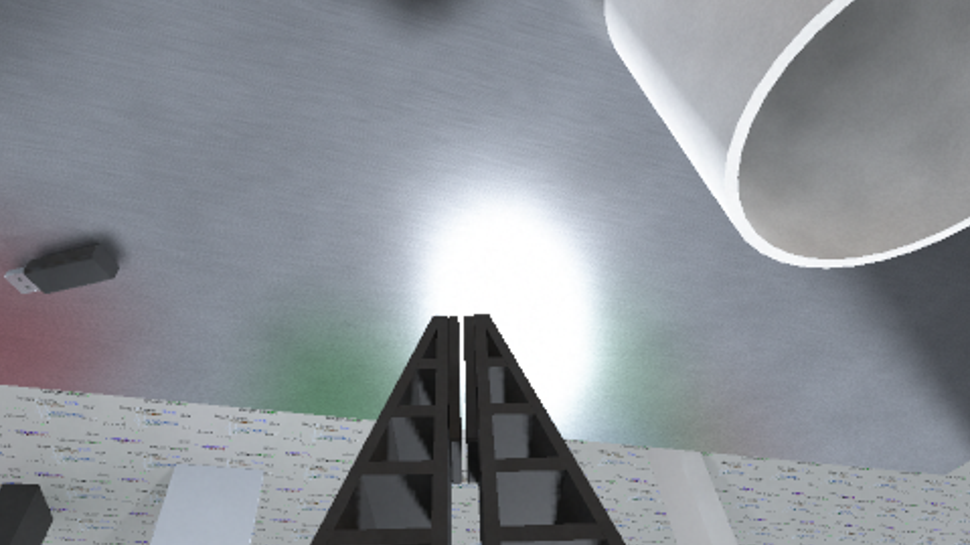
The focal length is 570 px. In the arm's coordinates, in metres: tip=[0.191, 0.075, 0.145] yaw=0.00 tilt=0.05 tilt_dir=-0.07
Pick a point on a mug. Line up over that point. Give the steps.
Mug: pixel (892, 69)
Where the gripper would land: (440, 104)
Error right in the image ≈ 0.138 m
Error up in the image ≈ 0.032 m
Image right, in the arm's axes = (cos(yaw), sin(yaw)) = (cos(0.00), sin(0.00)) = (1.000, 0.000)
Image up, in the arm's axes = (-sin(yaw), cos(yaw)) = (0.000, 1.000)
Move = error right × image right + error up × image up = 0.138 × (1.000, 0.000) + 0.032 × (0.000, 1.000) = (0.138, 0.032) m
Goal = tip + move = (0.191, 0.075) + (0.138, 0.032) = (0.329, 0.107) m
Distance to move = √(0.138² + 0.032²) = 0.142 m
Lined up before the move (within 0.02 m)? 0.142 ≥ 0.02, so no
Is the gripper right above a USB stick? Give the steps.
USB stick: pixel (63, 270)
Where the gripper would land: (440, 104)
Error right in the image ≈ -0.175 m
Error up in the image ≈ -0.068 m
Image right, in the arm's axes = (cos(yaw), sin(yaw)) = (cos(0.00), sin(0.00)) = (1.000, 0.000)
Image up, in the arm's axes = (-sin(yaw), cos(yaw)) = (0.000, 1.000)
Move = error right × image right + error up × image up = -0.175 × (1.000, 0.000) + (-0.068) × (0.000, 1.000) = (-0.175, -0.068) m
Goal = tip + move = (0.191, 0.075) + (-0.175, -0.068) = (0.016, 0.007) m
Distance to move = √((-0.175)² + (-0.068)²) = 0.188 m
Lined up (within 0.02 m)? 0.188 ≥ 0.02, so no
